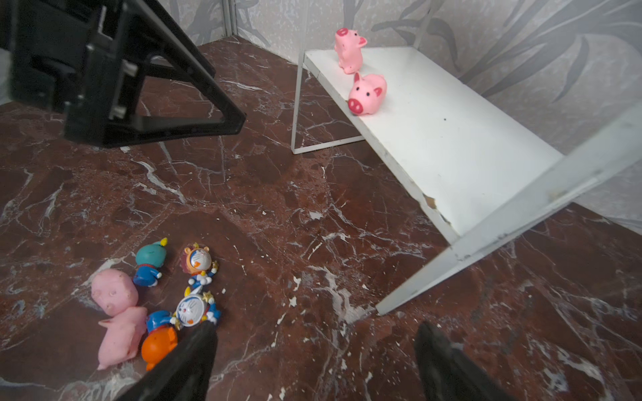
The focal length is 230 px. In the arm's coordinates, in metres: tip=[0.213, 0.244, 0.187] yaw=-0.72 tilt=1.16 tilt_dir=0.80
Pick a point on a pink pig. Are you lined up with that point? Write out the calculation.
Pink pig: at (348, 42)
Spot straight below the gripper: (293, 373)
Error right in the picture ≈ 0.043 m
Error up in the picture ≈ 0.262 m
Picture right, in the arm's axes = (cos(yaw), sin(yaw)) = (cos(-0.72), sin(-0.72)) = (0.752, -0.659)
Picture up, in the arm's axes = (-sin(yaw), cos(yaw)) = (0.659, 0.752)
Move = error right × picture right + error up × picture up = 0.043 × (0.752, -0.659) + 0.262 × (0.659, 0.752) = (0.205, 0.169) m
Target = tip + move = (0.213, 0.244) + (0.205, 0.169) = (0.418, 0.413) m
Length of the move = √(0.205² + 0.169²) = 0.266 m
Lined up (within 0.02 m)? 0.266 ≥ 0.02, so no
